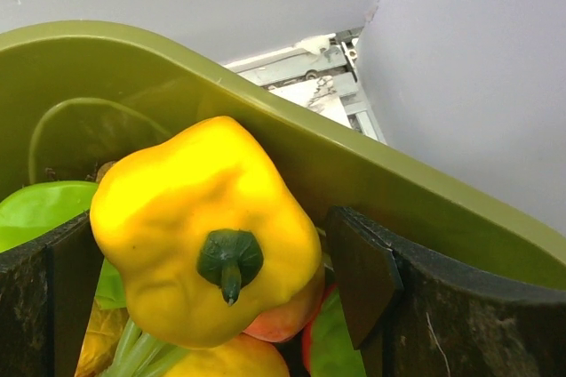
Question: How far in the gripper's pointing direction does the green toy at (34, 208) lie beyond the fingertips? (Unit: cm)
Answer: 1.3cm

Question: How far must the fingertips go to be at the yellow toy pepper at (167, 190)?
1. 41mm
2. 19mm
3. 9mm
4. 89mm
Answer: 1

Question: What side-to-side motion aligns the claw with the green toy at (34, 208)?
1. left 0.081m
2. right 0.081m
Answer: 1

